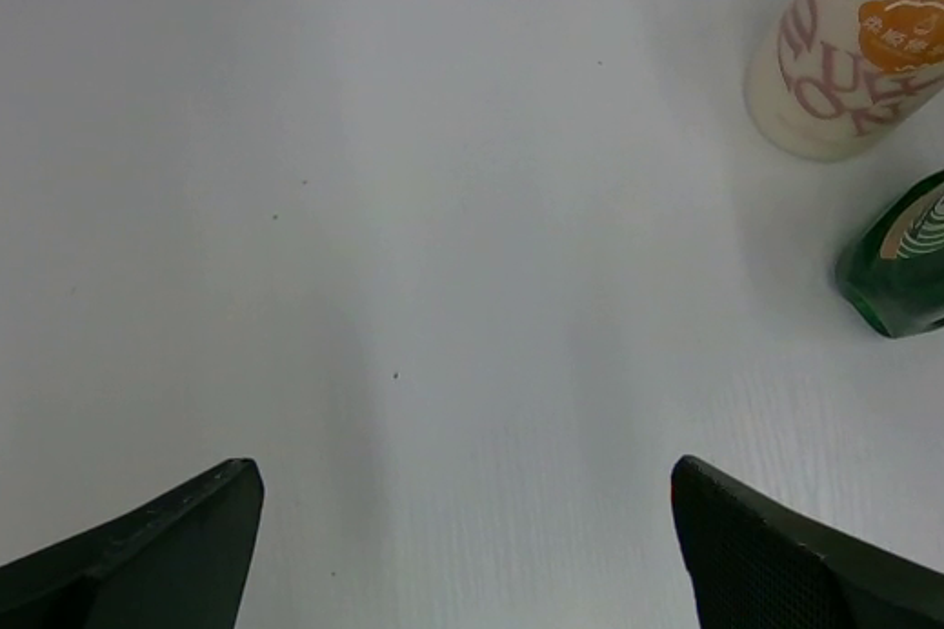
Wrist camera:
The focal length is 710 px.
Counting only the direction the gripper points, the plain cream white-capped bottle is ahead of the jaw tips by 18.5 cm.
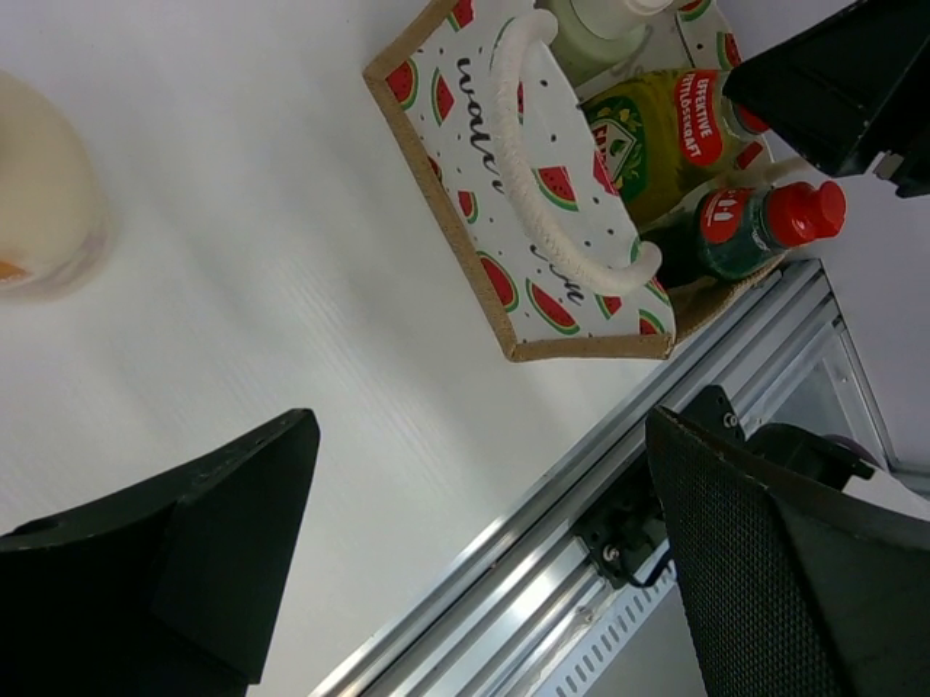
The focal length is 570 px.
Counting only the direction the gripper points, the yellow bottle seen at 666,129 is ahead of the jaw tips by 20.5 cm.
